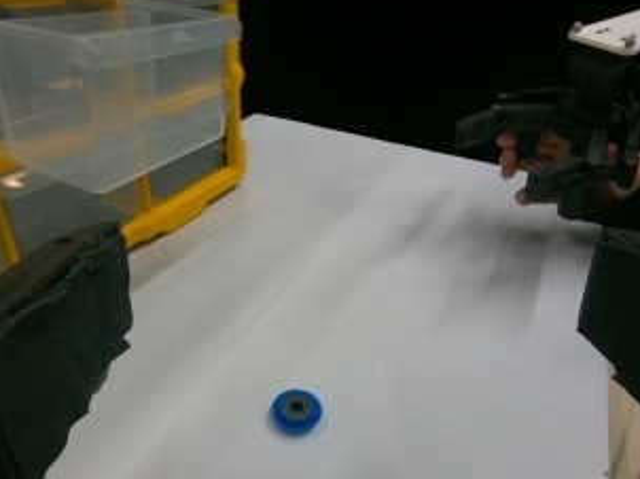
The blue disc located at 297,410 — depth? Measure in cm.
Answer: The camera is 27 centimetres from the blue disc located at 297,410.
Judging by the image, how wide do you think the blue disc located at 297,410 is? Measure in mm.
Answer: My estimate is 28 millimetres.
